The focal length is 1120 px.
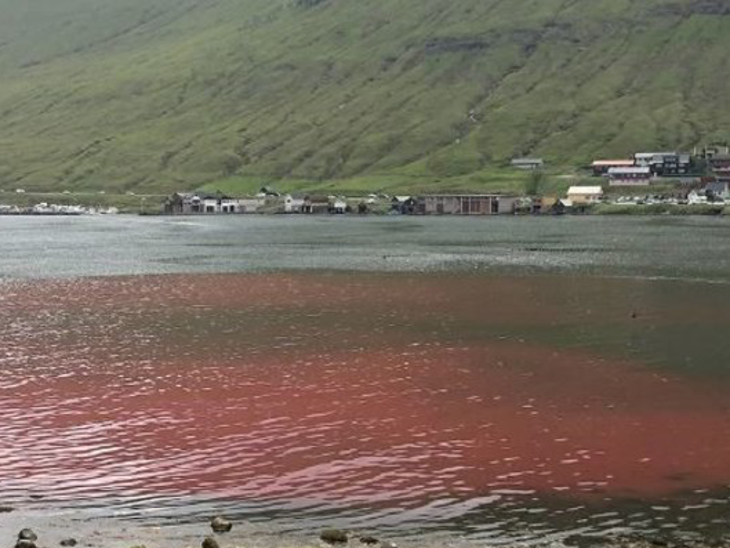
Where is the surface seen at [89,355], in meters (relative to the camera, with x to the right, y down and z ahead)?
(-17.26, 5.14, 68.60)

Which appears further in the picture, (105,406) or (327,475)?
(105,406)

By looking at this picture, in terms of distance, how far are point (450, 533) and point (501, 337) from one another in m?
41.4

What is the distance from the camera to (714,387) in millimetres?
61110

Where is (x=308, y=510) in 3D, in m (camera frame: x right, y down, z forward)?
(-1.98, 8.11, 38.54)

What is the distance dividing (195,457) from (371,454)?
7.21m

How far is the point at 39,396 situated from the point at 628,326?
43.9 meters

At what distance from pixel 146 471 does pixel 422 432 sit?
1304cm

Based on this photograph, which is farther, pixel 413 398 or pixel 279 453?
pixel 413 398

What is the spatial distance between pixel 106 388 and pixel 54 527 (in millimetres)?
23294

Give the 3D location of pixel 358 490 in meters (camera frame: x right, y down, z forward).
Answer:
(-0.31, 7.89, 41.09)

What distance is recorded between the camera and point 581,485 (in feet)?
139

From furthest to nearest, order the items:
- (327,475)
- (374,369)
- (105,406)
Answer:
(374,369), (105,406), (327,475)

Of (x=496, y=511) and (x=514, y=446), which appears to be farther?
(x=514, y=446)

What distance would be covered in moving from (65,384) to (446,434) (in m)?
21.9

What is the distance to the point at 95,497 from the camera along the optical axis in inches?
1543

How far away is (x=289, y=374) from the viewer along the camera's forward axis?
2481 inches

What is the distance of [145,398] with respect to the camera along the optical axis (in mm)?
56187

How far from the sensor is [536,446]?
157 feet

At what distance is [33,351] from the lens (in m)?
70.0

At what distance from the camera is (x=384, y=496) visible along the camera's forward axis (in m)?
40.4

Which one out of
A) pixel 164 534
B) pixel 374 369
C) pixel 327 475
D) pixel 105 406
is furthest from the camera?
pixel 374 369

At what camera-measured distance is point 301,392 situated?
58175 mm
